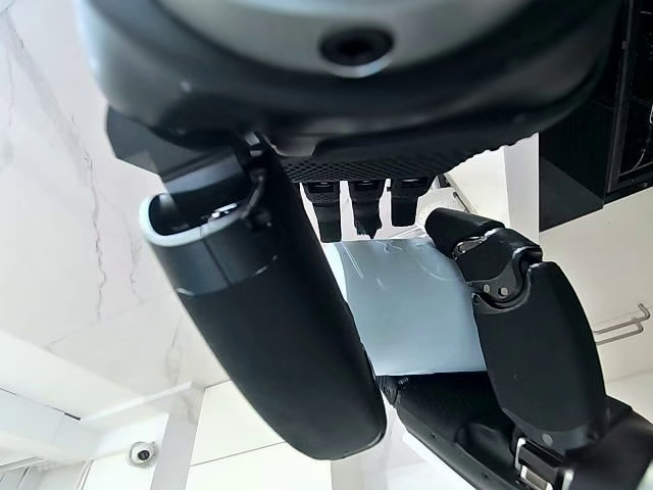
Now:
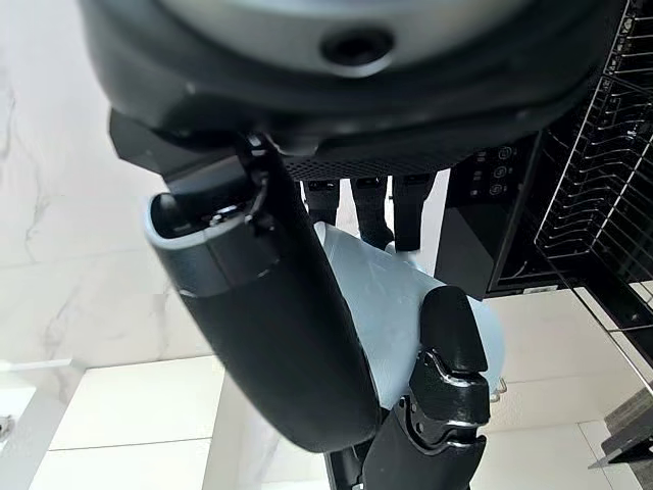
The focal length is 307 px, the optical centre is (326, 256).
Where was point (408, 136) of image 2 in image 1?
on the gripper
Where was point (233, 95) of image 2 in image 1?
on the gripper
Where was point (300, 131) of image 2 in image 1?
on the gripper
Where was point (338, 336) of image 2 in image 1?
on the gripper
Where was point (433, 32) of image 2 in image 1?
on the gripper
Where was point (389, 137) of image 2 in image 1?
on the gripper
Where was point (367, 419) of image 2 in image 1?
on the gripper
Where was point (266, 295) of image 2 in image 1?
on the gripper
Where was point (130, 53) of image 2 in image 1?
on the gripper
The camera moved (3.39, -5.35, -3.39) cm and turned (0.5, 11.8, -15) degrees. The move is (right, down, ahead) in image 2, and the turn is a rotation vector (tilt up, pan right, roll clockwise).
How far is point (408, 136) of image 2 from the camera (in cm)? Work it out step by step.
Same point in image 1: it moves with the camera, so can't triangulate
Estimated depth ~ 5.5 cm
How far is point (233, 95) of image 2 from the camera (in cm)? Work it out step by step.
Same point in image 1: it moves with the camera, so can't triangulate
Estimated depth ~ 4.5 cm
